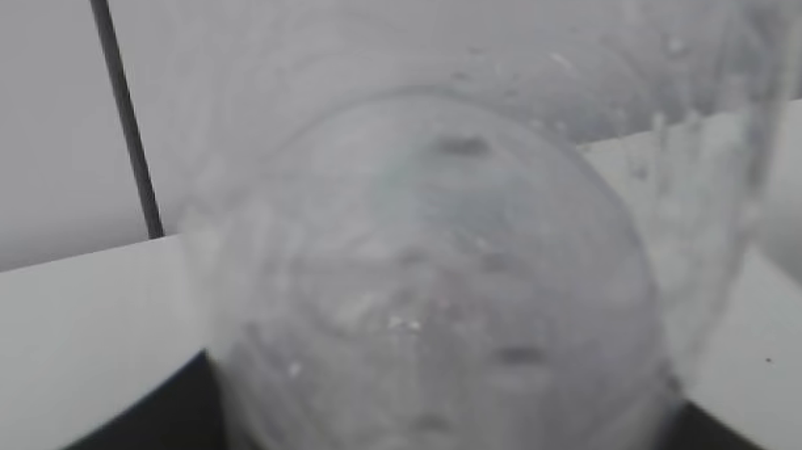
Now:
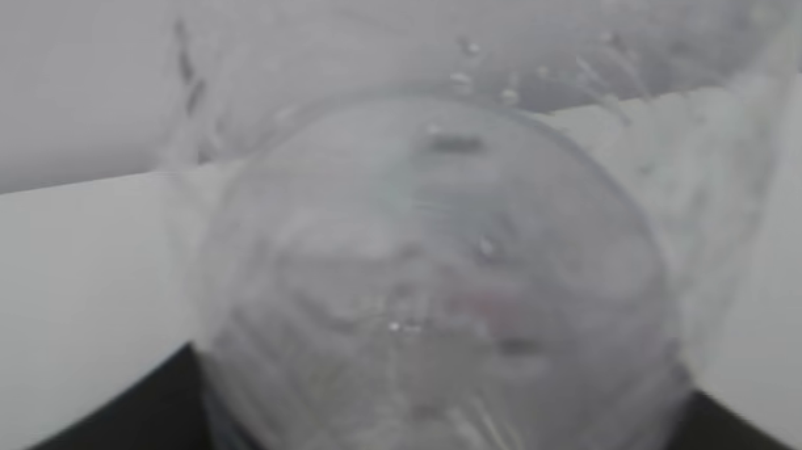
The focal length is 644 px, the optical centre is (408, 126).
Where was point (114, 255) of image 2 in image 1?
[86, 333]
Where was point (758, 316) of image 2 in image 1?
[666, 351]
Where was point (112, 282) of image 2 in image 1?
[84, 359]
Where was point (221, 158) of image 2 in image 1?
[183, 232]
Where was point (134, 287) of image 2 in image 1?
[106, 363]
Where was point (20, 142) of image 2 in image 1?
out of view
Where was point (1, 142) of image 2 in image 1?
out of view
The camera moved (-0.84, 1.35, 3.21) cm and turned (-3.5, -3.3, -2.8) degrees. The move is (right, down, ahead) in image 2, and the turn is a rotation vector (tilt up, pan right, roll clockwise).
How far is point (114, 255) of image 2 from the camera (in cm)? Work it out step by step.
Match in image 1: (86, 333)
Lens distortion: small
Without the rotation = (86, 333) rotated by (3.5, 3.3, 2.8) degrees = (128, 271)
Disparity in y = 271 − 255 = 16 px
Pixels from centre = 271 − 126 = 145 px
Depth = (focal length × move down − pixels from centre × move ahead) / disparity = (644 × 1.35 − 145 × 3.21) / 16 = (869.4 − 465.45) / 16 = 403.95 / 16 = 25.2 cm
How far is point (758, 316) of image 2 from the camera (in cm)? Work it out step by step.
Match in image 1: (666, 351)
Lens distortion: small
Without the rotation = (666, 351) rotated by (3.5, 3.3, 2.8) degrees = (694, 326)
Disparity in x = 694 − 758 = -64 px
Pixels from centre = 694 − 408 = 286 px
Depth = (focal length × move right − pixels from centre × move ahead) / disparity = (644 × (-0.84) − 286 × 3.21) / (-64) = (-540.96 − 918.06) / (-64) = -1459.02 / (-64) = 22.8 cm
